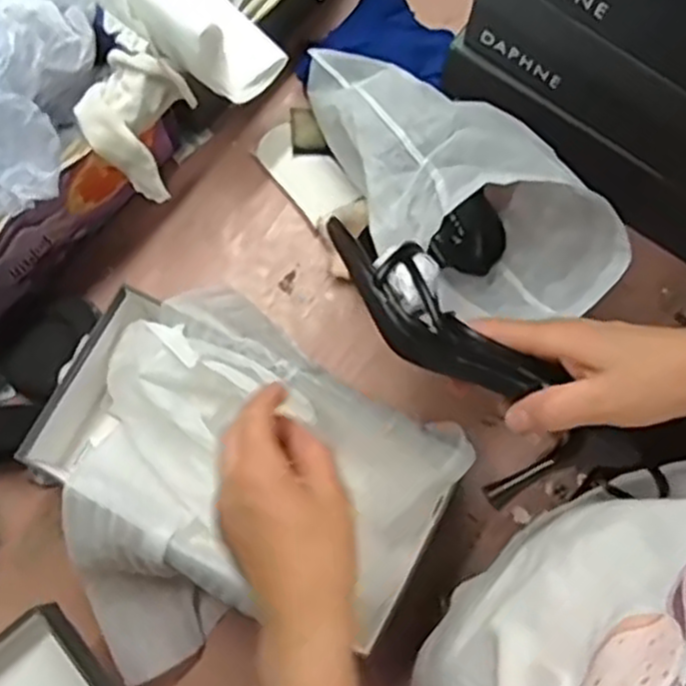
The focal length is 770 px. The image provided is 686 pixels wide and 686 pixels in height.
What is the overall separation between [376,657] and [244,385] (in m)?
0.27

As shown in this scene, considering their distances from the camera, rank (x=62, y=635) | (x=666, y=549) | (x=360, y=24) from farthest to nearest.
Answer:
(x=360, y=24) > (x=62, y=635) > (x=666, y=549)

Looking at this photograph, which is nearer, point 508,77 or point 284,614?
point 284,614

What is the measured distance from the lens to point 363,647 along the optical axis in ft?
1.88

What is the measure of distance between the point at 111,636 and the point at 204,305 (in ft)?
0.87

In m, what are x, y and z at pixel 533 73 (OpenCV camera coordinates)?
(0.148, -0.211, 0.609)

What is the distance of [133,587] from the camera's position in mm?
595

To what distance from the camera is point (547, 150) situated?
549mm

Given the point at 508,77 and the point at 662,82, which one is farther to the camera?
the point at 508,77

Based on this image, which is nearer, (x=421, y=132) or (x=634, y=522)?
(x=634, y=522)

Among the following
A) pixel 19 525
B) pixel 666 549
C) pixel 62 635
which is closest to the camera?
pixel 666 549

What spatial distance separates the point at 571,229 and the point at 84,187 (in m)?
0.38

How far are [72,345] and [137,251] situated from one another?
11.3cm

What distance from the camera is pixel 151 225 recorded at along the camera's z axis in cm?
69.9

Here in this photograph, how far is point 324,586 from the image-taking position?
0.38 m

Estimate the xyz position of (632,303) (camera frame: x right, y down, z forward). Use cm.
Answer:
(25.6, -3.6, 69.6)

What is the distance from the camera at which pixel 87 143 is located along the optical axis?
55.3 cm

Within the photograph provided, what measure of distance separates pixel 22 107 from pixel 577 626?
0.44m

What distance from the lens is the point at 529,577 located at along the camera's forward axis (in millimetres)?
433

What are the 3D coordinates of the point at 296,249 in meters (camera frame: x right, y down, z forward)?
(-0.043, -0.084, 0.689)

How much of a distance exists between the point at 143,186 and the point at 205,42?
0.12 meters

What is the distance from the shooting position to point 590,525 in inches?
16.45

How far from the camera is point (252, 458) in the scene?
396 mm
